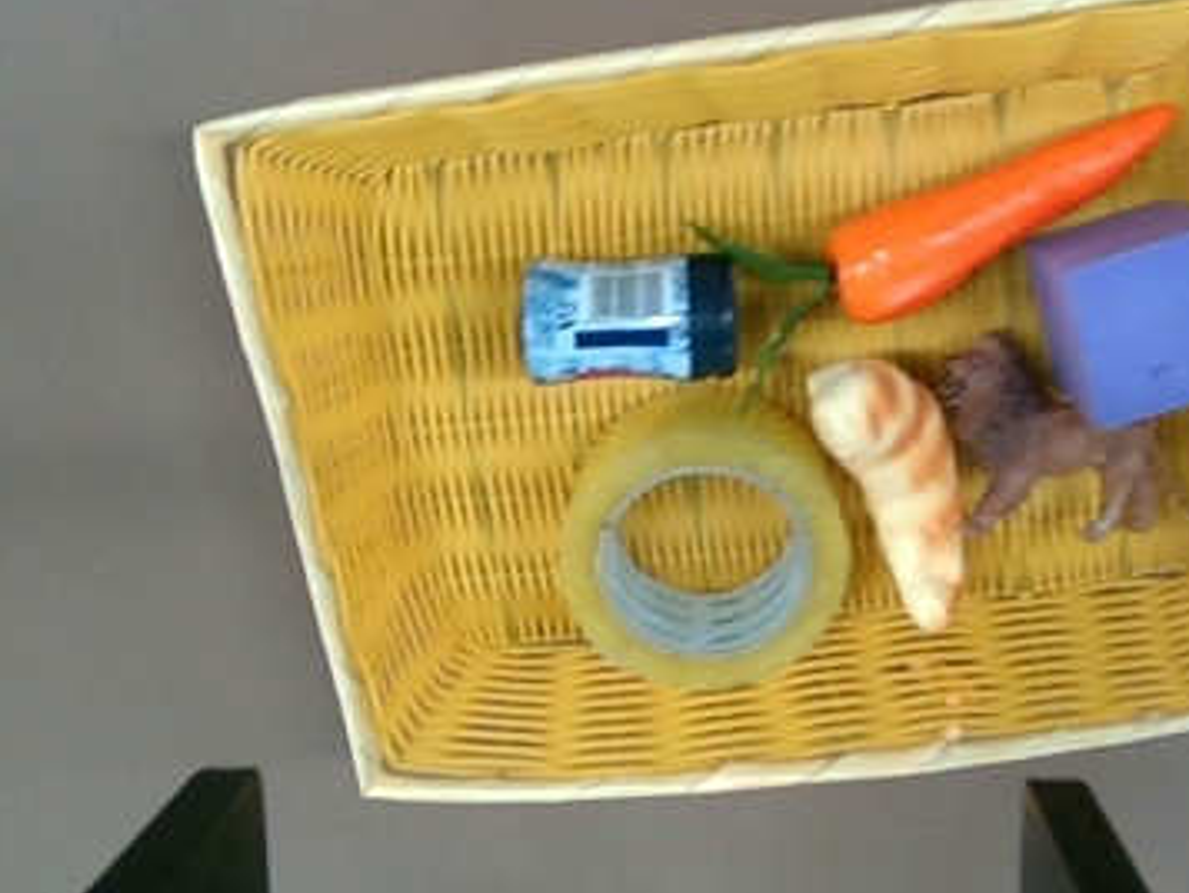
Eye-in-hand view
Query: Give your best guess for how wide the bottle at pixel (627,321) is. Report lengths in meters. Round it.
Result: 0.04 meters
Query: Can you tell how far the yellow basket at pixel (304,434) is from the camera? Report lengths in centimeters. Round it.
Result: 48 centimeters
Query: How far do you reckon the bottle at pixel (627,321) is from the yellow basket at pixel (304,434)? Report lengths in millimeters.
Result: 128 millimeters
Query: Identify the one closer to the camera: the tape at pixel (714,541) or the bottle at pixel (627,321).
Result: The bottle
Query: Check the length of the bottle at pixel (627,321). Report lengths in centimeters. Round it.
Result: 8 centimeters
